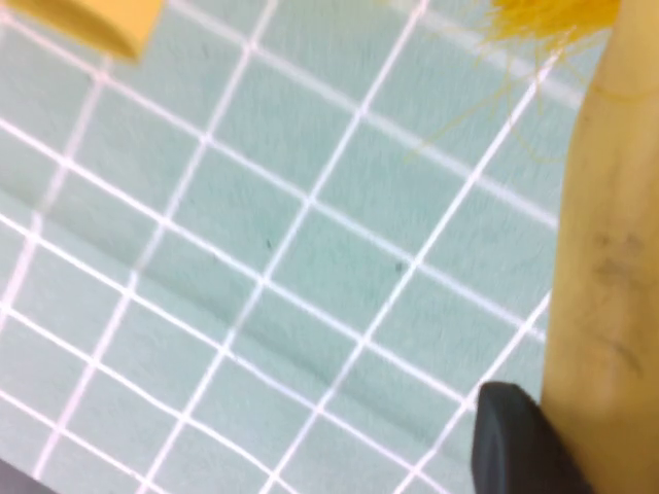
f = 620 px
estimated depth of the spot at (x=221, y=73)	23.7 centimetres
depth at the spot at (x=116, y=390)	28.1 centimetres
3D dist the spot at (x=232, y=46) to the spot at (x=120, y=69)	4.6 centimetres
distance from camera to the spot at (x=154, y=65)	24.1 centimetres
